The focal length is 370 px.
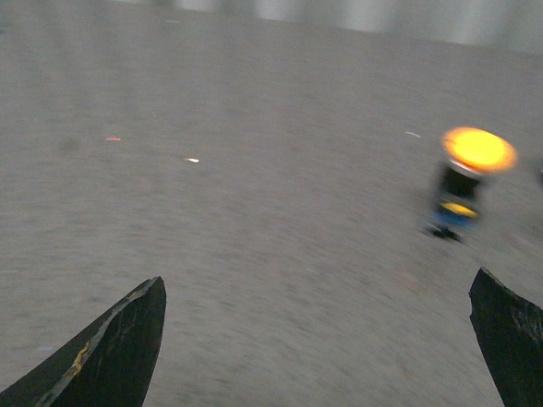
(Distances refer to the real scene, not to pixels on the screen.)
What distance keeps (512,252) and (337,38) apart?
47.3 centimetres

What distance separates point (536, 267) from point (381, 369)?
0.149 m

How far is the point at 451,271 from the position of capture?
0.257 m

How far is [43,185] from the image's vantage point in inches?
12.71

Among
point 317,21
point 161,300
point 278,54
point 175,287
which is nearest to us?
point 161,300

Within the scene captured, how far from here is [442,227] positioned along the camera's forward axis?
0.907 feet

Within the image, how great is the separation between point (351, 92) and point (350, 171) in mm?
165

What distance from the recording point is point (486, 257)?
26.7 cm

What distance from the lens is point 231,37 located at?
2.014ft

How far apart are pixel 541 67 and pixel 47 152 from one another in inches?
25.98

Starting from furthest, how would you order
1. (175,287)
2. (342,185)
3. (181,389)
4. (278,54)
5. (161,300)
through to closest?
(278,54)
(342,185)
(175,287)
(181,389)
(161,300)

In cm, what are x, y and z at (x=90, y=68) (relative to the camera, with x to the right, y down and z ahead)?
(-25.0, -18.6, 51.1)

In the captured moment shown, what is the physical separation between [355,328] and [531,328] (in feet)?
0.510

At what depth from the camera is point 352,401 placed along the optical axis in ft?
0.630

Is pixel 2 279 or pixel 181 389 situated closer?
pixel 181 389

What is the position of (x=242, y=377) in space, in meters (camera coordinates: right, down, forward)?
(-0.016, 0.096, 0.201)

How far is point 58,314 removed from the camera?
229 millimetres

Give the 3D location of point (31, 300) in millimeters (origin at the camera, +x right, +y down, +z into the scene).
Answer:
(-154, 62, 236)

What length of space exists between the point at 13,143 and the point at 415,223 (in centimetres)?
38.9

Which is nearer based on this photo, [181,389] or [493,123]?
[181,389]

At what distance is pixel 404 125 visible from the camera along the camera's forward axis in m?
0.407

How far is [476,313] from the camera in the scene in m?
0.096

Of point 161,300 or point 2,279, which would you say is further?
point 2,279
